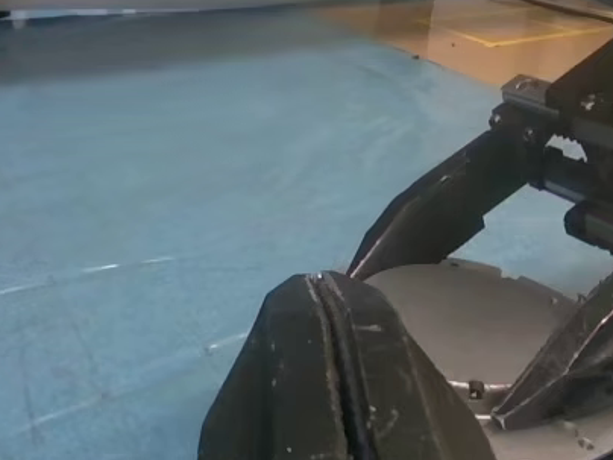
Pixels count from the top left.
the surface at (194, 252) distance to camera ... 0.258 m.
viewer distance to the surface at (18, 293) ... 0.222 m.
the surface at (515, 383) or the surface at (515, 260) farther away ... The surface at (515, 260).
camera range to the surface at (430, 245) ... 0.183 m.
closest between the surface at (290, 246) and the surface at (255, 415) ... The surface at (255, 415).
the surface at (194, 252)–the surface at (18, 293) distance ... 0.074 m.
